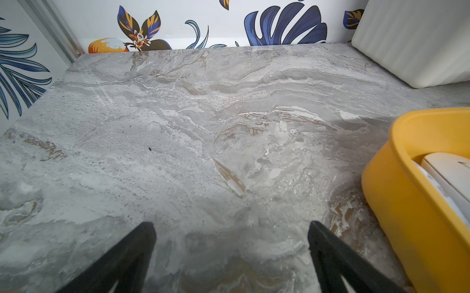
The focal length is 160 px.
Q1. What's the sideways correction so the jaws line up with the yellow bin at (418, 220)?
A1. Right 12.1 centimetres.

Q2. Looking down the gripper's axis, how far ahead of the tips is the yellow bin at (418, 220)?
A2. About 1.1 centimetres.

